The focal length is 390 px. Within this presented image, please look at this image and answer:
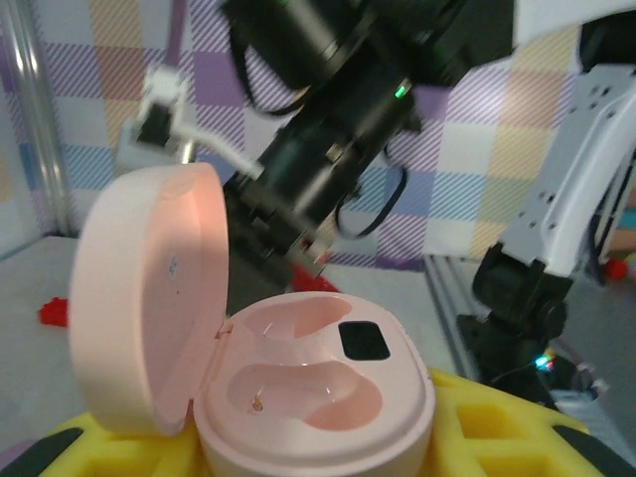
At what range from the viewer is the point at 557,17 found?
25.9cm

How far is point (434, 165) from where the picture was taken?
698 millimetres

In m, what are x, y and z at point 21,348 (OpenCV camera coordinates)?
(-0.343, 0.128, 0.455)

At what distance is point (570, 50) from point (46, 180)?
0.950 m

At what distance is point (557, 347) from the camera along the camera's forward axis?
1.703 ft

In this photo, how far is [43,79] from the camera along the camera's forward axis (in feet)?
2.273

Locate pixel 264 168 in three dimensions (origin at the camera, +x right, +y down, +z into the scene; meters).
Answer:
(-0.028, -0.041, 0.227)

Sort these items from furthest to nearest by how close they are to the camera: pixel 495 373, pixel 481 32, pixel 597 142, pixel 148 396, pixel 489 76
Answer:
pixel 489 76, pixel 495 373, pixel 597 142, pixel 481 32, pixel 148 396

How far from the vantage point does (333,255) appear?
30.86 inches

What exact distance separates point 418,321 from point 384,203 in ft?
0.846

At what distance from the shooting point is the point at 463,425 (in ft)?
0.226

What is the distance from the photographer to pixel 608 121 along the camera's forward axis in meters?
0.342

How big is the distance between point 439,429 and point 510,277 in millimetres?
379

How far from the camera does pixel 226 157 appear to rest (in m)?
0.211

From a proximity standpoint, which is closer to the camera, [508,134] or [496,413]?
[496,413]

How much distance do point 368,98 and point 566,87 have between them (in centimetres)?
58.6

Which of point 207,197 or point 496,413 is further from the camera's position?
point 207,197

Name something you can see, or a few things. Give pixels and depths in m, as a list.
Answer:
- pink charging case (318, 388): 0.063 m
